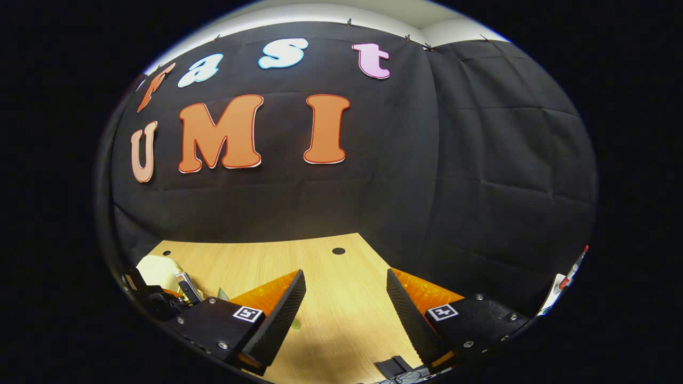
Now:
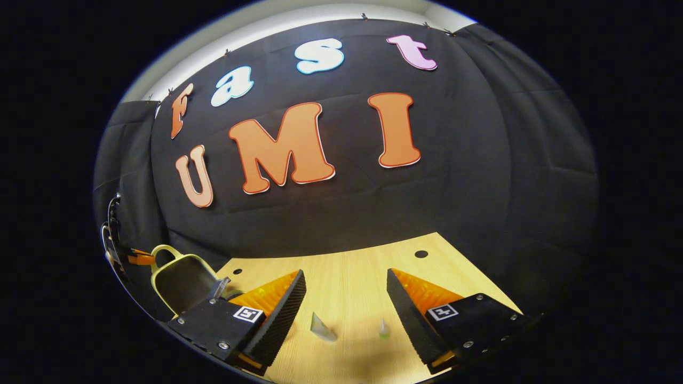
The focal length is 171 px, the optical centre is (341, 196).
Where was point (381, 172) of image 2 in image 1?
[304, 167]
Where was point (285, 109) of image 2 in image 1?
[232, 97]
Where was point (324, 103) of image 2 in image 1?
[267, 96]
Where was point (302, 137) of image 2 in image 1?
[239, 125]
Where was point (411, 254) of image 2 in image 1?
[329, 250]
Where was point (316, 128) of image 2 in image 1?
[253, 118]
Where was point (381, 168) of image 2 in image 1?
[305, 163]
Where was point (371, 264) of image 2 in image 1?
[290, 257]
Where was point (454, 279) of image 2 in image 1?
[371, 279]
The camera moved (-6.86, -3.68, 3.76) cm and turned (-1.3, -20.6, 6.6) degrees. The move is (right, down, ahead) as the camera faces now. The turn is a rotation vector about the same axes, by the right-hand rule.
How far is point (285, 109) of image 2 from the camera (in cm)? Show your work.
In image 1: (232, 97)
Lens distortion: too large to triangulate
Estimated depth ~ 49.0 cm
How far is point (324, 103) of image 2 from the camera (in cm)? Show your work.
In image 1: (267, 96)
Lens distortion: too large to triangulate
Estimated depth ~ 48.9 cm
